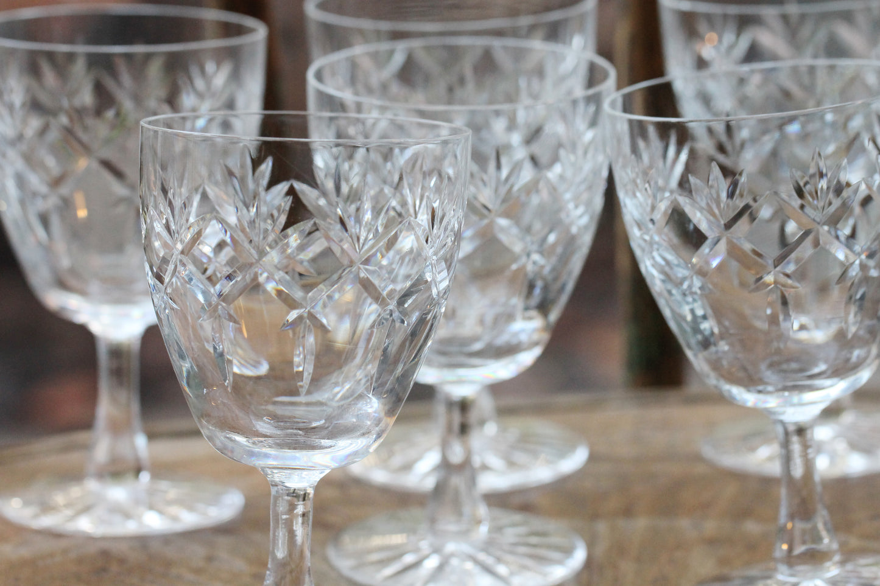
proximity winner the glass stem seen at (802, 509) vs the surface at (495, 481) ... The glass stem seen at (802, 509)
dist the surface at (706, 103) to the glass stem seen at (802, 509) ... 10.6 cm
dist the surface at (39, 481) to the glass foot seen at (458, 560) ... 13.3 cm
estimated 3D distance, the surface at (841, 362) to the surface at (495, 481) ... 14.4 cm
the glass foot seen at (458, 560) camera distance ... 47.1 cm
depth reading for the surface at (706, 103) ... 48.2 cm
range to the surface at (841, 362) ... 42.6 cm
